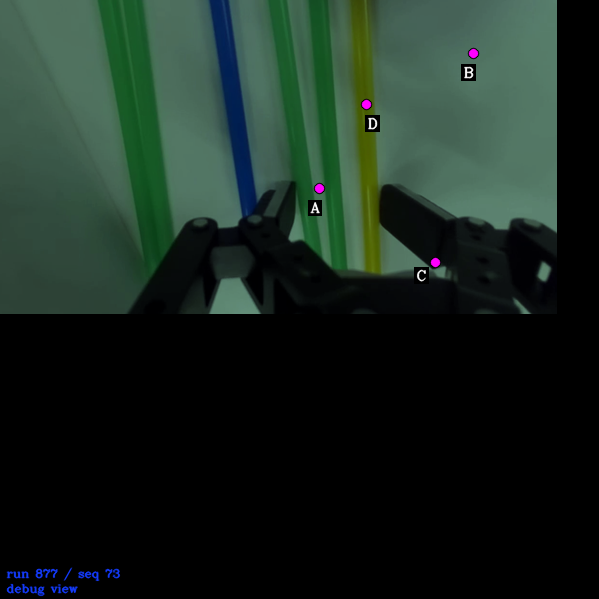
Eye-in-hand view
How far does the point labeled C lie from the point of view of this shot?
Approximately 0.130 m.
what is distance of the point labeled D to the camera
Approximately 0.149 m.
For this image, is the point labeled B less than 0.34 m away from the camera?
Yes.
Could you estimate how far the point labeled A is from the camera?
Approximately 0.161 m.
